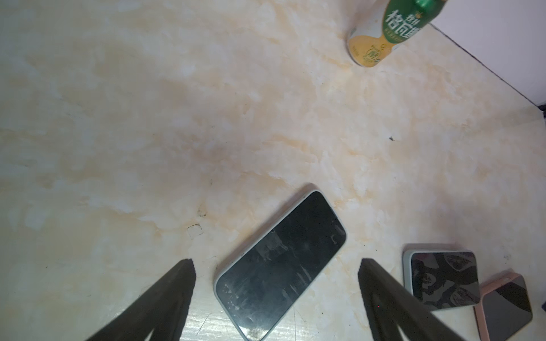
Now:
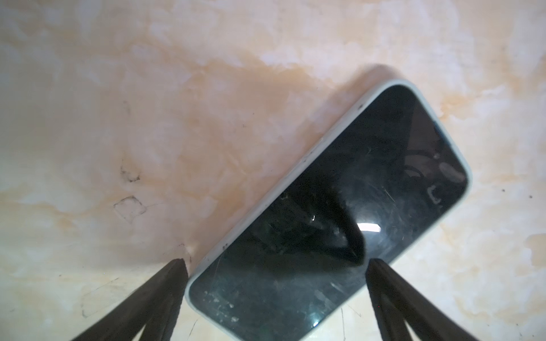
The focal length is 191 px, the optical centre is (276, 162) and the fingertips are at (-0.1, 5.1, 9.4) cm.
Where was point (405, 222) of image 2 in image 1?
[323, 252]
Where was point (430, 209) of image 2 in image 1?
[333, 246]
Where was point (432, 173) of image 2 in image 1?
[332, 229]
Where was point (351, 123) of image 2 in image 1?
[300, 203]
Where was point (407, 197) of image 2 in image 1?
[323, 239]
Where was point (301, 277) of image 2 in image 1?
[276, 279]
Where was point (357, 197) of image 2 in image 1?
[303, 236]
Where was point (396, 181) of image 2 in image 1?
[318, 230]
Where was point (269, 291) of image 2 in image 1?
[259, 288]
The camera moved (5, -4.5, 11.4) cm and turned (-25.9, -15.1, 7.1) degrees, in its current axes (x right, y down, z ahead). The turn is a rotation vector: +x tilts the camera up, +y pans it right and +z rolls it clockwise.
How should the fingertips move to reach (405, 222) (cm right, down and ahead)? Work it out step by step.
Same point in image 1: (323, 252)
Lens distortion: small, but non-square pixels can throw off triangulation
Depth ≈ 10.3 cm
Right of the camera ≈ 7.0 cm
Down from the camera ≈ 3.0 cm
From the fingertips = (right, down, depth) - fingertips = (7.0, 3.0, 10.3) - (-0.1, 5.1, 9.4) = (7.1, -2.1, 0.9) cm
Between the fingers? no
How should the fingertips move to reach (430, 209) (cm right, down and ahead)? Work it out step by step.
Same point in image 1: (333, 246)
Lens distortion: small, but non-square pixels can throw off triangulation
Depth ≈ 10.2 cm
Right of the camera = (x - centre x) * depth / focal length = (430 - 276) * 10.2 / 191 = 8.2 cm
Down from the camera = (y - centre y) * depth / focal length = (209 - 162) * 10.2 / 191 = 2.5 cm
From the fingertips = (right, down, depth) - fingertips = (8.2, 2.5, 10.2) - (-0.1, 5.1, 9.4) = (8.3, -2.6, 0.8) cm
Between the fingers? no
